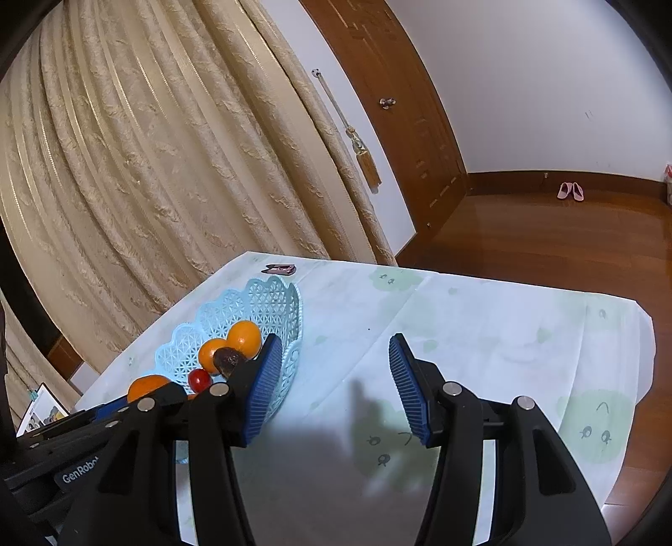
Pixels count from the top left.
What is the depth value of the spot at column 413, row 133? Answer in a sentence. Seen from the camera, the spot at column 413, row 133 lies at a depth of 147.9cm.
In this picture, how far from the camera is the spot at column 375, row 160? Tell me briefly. The depth of the spot at column 375, row 160 is 126.8cm.
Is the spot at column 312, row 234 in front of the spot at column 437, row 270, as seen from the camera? Yes
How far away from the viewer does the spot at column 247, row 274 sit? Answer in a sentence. The spot at column 247, row 274 lies at roughly 47.9cm from the camera.
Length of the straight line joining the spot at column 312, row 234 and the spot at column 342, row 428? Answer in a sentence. The distance separating the spot at column 312, row 234 and the spot at column 342, row 428 is roughly 82.8cm.
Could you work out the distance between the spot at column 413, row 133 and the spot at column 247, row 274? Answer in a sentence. The estimated distance from the spot at column 247, row 274 to the spot at column 413, row 133 is 154.2cm.
